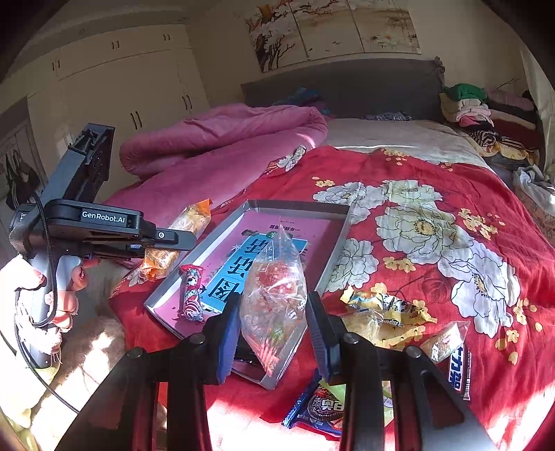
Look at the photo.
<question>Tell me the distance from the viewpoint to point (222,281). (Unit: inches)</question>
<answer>~12.4 inches</answer>
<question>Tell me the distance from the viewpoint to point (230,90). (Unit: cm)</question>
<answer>~218.7 centimetres</answer>
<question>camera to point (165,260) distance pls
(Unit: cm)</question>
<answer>~17.5 centimetres</answer>
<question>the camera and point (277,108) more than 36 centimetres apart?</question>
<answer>yes</answer>
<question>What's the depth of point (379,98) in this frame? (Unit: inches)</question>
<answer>~56.0 inches</answer>
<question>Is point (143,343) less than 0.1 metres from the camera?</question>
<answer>no</answer>
